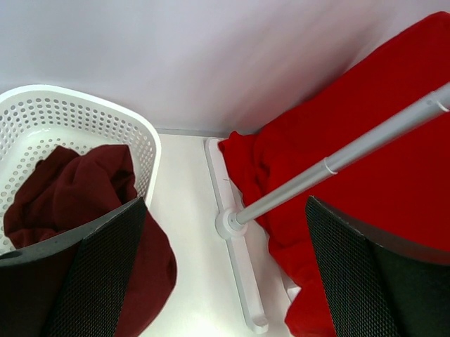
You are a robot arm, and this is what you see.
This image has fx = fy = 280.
Operator: If the gripper were to line up with the dark maroon t-shirt @ (77, 196), would it shift left or right?
Robot: Left.
Operator: Report fingertip-to-white basket @ (84, 116) range.
Robot: 16 in.
Operator: How far should the end effector advance along its axis to be level with the dark maroon t-shirt @ (77, 196)?
Robot: 4 in.
